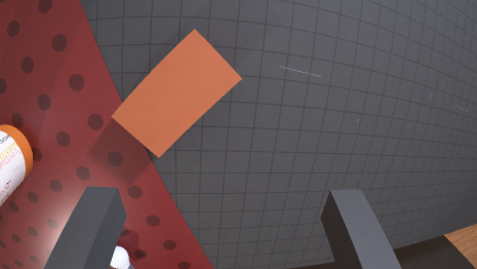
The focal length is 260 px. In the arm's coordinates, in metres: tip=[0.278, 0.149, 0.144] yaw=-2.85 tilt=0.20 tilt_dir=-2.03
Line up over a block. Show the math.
Block: pixel (175, 93)
Where the gripper would land: (204, 116)
Error right in the picture: about -0.020 m
Error up in the picture: about 0.025 m
Picture right, in the arm's axes = (cos(yaw), sin(yaw)) = (cos(-2.85), sin(-2.85)) = (-0.958, -0.287)
Picture up, in the arm's axes = (-sin(yaw), cos(yaw)) = (0.287, -0.958)
Move = error right * picture right + error up * picture up = -0.020 * (-0.958, -0.287) + 0.025 * (0.287, -0.958) = (0.026, -0.018) m
Goal = tip + move = (0.278, 0.149) + (0.026, -0.018) = (0.304, 0.131) m
Length of the move = sqrt(0.026^2 + (-0.018)^2) = 0.032 m
Lined up before moving (within 0.02 m)? 0.032 >= 0.02, so no
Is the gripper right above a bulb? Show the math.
Bulb: pixel (122, 261)
Where the gripper would land: (204, 116)
Error right in the picture: about -0.088 m
Error up in the picture: about -0.136 m
Picture right, in the arm's axes = (cos(yaw), sin(yaw)) = (cos(-2.85), sin(-2.85)) = (-0.958, -0.287)
Picture up, in the arm's axes = (-sin(yaw), cos(yaw)) = (0.287, -0.958)
Move = error right * picture right + error up * picture up = -0.088 * (-0.958, -0.287) + (-0.136) * (0.287, -0.958) = (0.045, 0.156) m
Goal = tip + move = (0.278, 0.149) + (0.045, 0.156) = (0.323, 0.305) m
Length of the move = sqrt(0.045^2 + 0.156^2) = 0.162 m
Lined up (within 0.02 m)? 0.162 >= 0.02, so no
